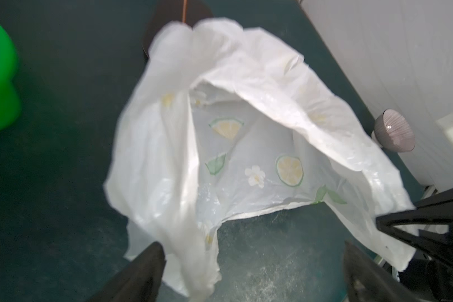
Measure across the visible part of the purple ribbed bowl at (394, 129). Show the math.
True span: about 11.1 cm
Opposite edges: (377, 117), (411, 150)
Span in the image = sqrt((411 - 377)^2 + (150 - 117)^2) = 47 px
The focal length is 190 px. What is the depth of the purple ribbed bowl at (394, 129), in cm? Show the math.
Distance from the camera = focal length * true span / span in the image = 190 * 11.1 / 47 = 44.9 cm
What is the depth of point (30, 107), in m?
0.25
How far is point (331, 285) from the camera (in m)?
0.32
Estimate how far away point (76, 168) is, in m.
0.25
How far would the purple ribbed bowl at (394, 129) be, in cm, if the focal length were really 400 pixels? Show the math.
Distance from the camera = focal length * true span / span in the image = 400 * 11.1 / 47 = 94.5 cm
